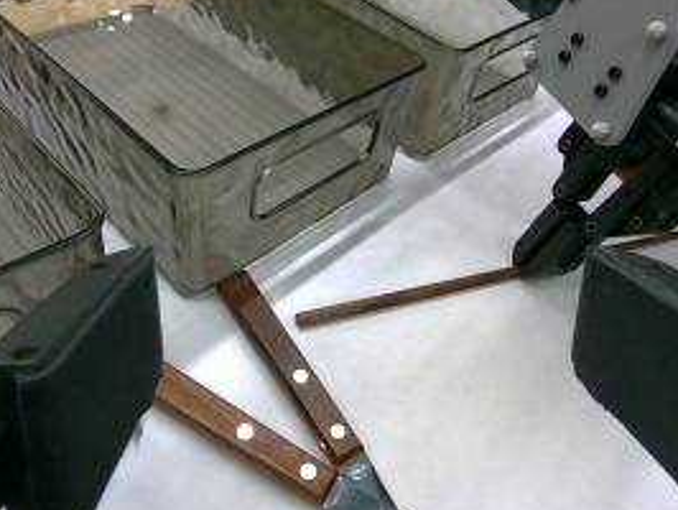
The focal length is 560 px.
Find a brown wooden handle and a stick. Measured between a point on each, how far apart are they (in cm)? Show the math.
Brown wooden handle: pixel (253, 312), depth ≈ 24.2 cm
Stick: pixel (360, 307), depth ≈ 26.2 cm
Difference across the image ≈ 4.8 cm
Depth difference = 26.2 - 24.2 = 2.0 cm
Total distance = sqrt(difference across the image^2 + depth difference^2) = sqrt(4.8^2 + 2.0^2) = 5.2 cm
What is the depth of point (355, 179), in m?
0.30
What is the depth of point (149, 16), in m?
0.42
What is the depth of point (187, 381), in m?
0.21
